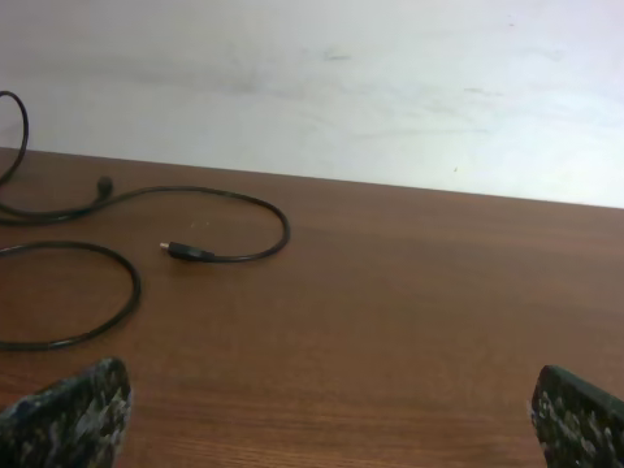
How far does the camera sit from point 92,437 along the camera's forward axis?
84 millimetres

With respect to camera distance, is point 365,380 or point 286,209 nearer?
point 365,380

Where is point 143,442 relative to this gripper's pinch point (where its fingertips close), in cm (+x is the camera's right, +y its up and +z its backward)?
(-10.8, -9.3, -16.8)

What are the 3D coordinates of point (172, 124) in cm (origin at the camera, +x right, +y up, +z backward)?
(-19.7, 15.6, -61.3)

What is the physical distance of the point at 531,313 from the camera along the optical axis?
0.381 meters

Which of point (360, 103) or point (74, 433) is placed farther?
point (360, 103)

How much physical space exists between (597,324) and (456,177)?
291 millimetres

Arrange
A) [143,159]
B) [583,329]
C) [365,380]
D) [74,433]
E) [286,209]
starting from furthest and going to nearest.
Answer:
[143,159]
[286,209]
[583,329]
[365,380]
[74,433]

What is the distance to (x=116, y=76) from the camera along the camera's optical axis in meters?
0.589

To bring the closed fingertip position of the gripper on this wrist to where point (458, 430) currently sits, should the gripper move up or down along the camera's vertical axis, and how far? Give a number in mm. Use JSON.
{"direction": "down", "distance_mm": 98}

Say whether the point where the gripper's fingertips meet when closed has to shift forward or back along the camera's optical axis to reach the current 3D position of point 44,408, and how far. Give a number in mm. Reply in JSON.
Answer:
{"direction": "back", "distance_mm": 24}

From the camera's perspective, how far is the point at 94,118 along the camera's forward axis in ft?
2.042

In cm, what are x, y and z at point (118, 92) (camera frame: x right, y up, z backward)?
(-26.6, 19.5, -60.0)

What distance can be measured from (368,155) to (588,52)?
1.002 feet

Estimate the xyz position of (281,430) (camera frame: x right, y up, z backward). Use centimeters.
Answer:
(-1.9, -12.7, -27.3)

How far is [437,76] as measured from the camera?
1.768ft

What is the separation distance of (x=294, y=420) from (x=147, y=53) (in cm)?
50.7

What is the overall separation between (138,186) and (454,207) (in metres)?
0.421

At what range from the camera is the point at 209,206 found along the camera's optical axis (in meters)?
0.531

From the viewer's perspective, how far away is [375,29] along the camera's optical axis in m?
0.521

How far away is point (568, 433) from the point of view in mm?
81

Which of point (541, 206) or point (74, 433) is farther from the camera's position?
point (541, 206)

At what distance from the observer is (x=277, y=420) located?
27.9cm

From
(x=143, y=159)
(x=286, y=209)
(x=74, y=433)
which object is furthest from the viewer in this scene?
(x=143, y=159)

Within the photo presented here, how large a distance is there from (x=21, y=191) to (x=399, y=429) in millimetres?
520

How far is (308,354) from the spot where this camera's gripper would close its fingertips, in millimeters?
241

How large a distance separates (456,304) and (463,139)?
11.16 inches
